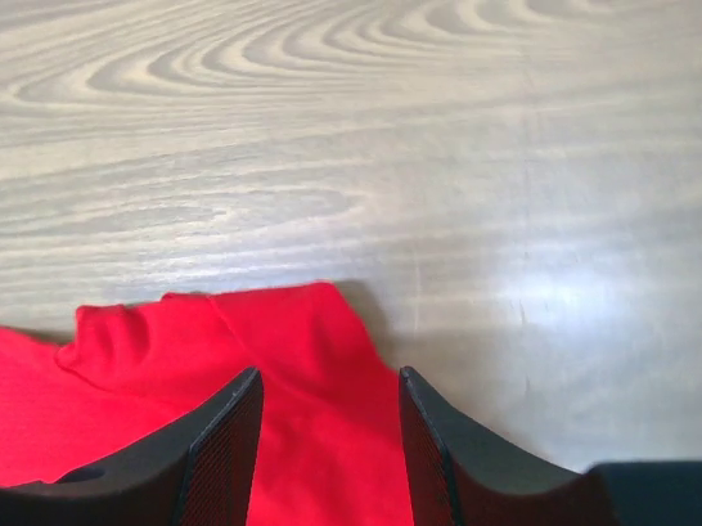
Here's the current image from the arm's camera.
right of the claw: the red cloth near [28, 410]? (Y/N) N.
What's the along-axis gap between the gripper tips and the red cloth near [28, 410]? The fingertips would draw level with the red cloth near [28, 410] after a forward move of 0.054 metres.
